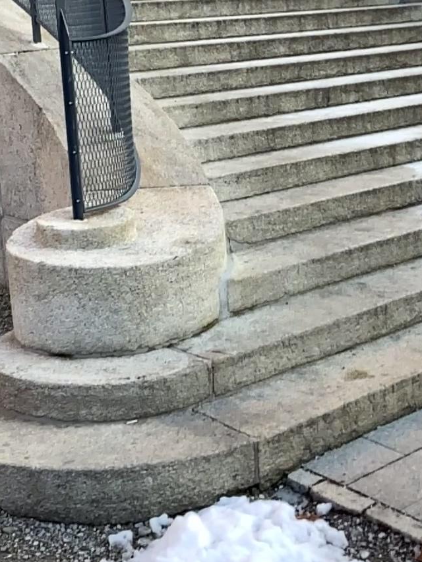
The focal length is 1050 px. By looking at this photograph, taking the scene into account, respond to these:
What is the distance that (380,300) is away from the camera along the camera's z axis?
442 centimetres

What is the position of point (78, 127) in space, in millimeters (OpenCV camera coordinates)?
(-568, -657, 4440)

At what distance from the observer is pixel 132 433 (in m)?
3.46

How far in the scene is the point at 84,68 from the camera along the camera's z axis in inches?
166

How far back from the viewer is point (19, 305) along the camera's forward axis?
12.4ft

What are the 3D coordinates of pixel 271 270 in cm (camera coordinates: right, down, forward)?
(25, -4, 440)

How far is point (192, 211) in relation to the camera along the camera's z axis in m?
4.23

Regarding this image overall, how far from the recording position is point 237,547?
3006 millimetres

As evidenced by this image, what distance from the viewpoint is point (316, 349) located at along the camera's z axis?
13.3 feet

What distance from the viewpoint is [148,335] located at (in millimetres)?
3832

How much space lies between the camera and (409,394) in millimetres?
3989

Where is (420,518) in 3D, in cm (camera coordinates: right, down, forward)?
(62, 69, 324)
